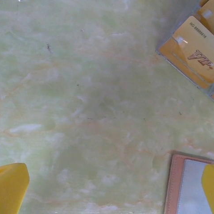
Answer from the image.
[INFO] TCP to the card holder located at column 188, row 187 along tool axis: 77 millimeters
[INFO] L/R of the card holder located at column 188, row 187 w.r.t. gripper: right
